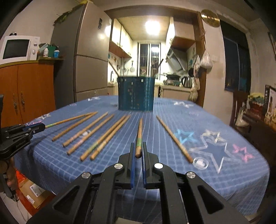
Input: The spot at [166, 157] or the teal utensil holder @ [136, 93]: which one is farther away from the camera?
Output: the teal utensil holder @ [136, 93]
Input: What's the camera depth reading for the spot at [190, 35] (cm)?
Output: 119.8 centimetres
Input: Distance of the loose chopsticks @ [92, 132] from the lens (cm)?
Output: 23.5 centimetres
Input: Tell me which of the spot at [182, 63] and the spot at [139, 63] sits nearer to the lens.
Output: the spot at [182, 63]
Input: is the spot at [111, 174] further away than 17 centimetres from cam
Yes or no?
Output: no
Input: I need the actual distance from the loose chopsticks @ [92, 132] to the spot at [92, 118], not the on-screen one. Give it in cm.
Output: 11.6 centimetres
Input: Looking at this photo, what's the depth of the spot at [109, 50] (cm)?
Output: 225.6 centimetres
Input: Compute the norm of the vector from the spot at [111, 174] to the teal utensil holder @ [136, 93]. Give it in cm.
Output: 35.7 centimetres
